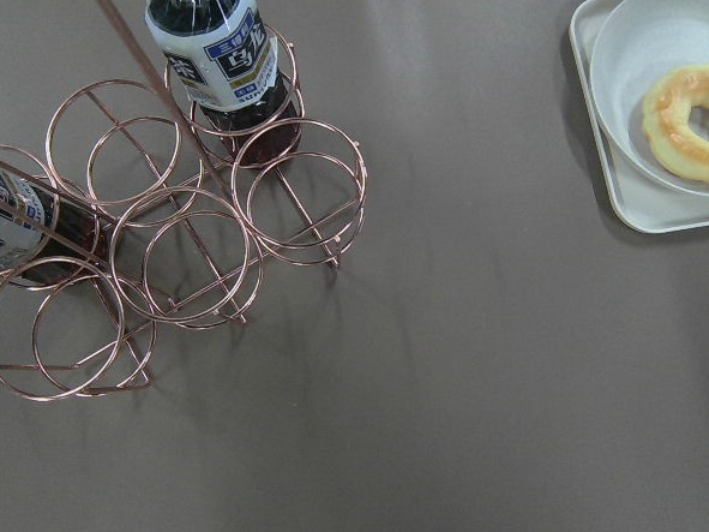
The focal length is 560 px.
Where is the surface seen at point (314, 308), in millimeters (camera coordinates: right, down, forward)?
(-32, 34, 458)

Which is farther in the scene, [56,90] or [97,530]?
[56,90]

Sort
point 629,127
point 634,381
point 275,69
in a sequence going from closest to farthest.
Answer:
1. point 275,69
2. point 634,381
3. point 629,127

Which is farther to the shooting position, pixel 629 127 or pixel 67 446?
pixel 629 127

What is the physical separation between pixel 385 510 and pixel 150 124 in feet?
1.234

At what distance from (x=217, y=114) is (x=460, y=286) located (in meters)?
0.232

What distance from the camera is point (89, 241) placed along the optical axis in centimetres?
40.5

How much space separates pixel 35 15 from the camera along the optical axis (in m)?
0.504

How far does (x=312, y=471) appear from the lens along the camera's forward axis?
1.421 ft

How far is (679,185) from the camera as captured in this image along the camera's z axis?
18.59 inches

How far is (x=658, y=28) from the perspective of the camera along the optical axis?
50.0 centimetres

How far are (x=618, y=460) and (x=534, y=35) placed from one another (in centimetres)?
37.2

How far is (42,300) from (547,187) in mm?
433

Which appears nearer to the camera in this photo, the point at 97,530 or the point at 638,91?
the point at 97,530

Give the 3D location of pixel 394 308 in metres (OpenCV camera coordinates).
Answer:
(0.033, 0.035, 0.459)

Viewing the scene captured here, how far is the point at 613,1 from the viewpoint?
0.508 m

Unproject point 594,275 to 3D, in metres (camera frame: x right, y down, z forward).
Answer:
(0.201, 0.008, 0.466)

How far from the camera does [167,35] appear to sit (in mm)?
307

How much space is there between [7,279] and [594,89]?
1.528 feet

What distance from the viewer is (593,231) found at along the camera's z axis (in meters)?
0.473

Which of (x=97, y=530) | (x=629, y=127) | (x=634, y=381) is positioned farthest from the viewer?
(x=629, y=127)

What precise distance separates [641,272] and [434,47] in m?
0.265

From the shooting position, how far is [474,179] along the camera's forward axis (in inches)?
18.91
